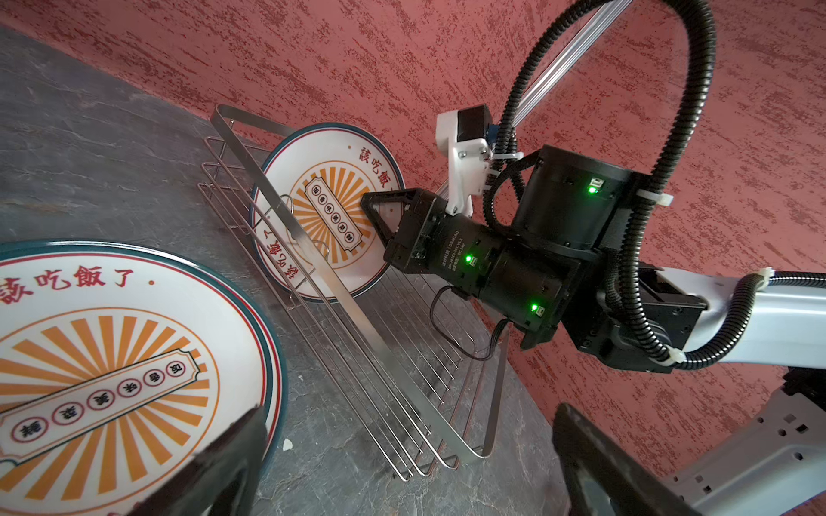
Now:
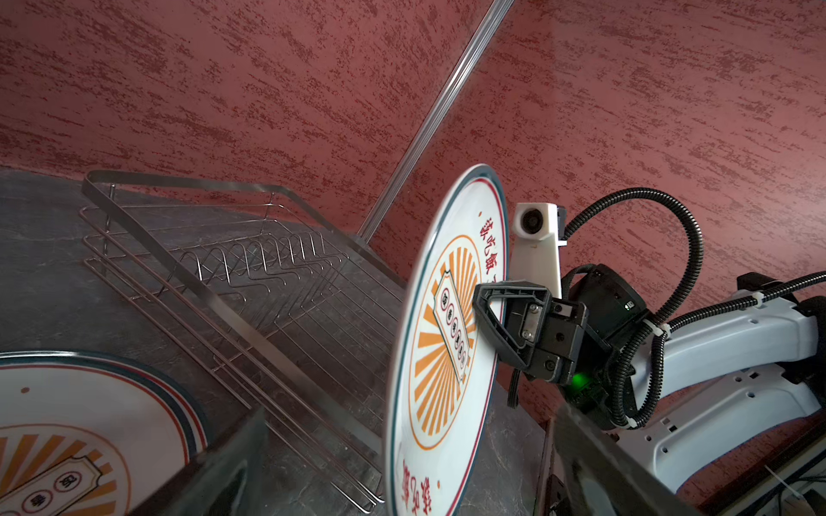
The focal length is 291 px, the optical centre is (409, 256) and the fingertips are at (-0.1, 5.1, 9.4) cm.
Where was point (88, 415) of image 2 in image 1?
[195, 318]
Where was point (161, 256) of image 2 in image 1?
[272, 192]
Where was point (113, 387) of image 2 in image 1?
[215, 300]
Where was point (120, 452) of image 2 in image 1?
[214, 357]
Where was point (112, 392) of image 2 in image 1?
[214, 304]
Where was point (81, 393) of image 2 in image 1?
[190, 298]
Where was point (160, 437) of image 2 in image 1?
[245, 355]
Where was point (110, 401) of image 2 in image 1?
[212, 312]
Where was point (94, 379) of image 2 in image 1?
[201, 289]
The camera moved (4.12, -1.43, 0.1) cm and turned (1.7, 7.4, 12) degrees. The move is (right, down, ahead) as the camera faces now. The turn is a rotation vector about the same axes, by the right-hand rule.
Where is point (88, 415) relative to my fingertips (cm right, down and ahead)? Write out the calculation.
Same point in image 1: (195, 318)
Lens distortion: small
Without the rotation = (195, 318) rotated by (-1.7, -7.4, -12) degrees = (150, 387)
Disparity in x = 150 - 88 = 62 px
Pixels from centre = 150 - 409 = -259 px
Depth = (focal length · move right - pixels from centre · move ahead) / disparity = (291 · 4.12 - (-259) · 0.1) / 62 = (1198.92 - (-25.9)) / 62 = 1224.82 / 62 = 19.8 cm
Right of the camera ≈ -22.0 cm
Down from the camera ≈ 10.2 cm
From the fingertips = (right, down, depth) - fingertips = (-22.0, 10.2, 19.8) - (-0.1, 5.1, 9.4) = (-21.9, 5.1, 10.4) cm
Would the fingertips close on that exact spot? no
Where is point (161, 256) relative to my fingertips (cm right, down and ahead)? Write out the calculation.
Same point in image 1: (272, 192)
Lens distortion: small
Without the rotation = (272, 192) rotated by (-1.7, -7.4, -12) degrees = (213, 232)
Disparity in x = 213 - 161 = 52 px
Pixels from centre = 213 - 409 = -196 px
Depth = (focal length · move right - pixels from centre · move ahead) / disparity = (291 · 4.12 - (-196) · 0.1) / 52 = (1198.92 - (-19.6)) / 52 = 1218.52 / 52 = 23.4 cm
Right of the camera = (x - centre x) · depth / focal length = (161 - 409) · 23.4 / 291 = -19.9 cm
Down from the camera = (y - centre y) · depth / focal length = (256 - 256) · 23.4 / 291 = 0.0 cm
From the fingertips = (right, down, depth) - fingertips = (-19.9, 0.0, 23.4) - (-0.1, 5.1, 9.4) = (-19.8, -5.1, 14.0) cm
Would the fingertips close on that exact spot? no
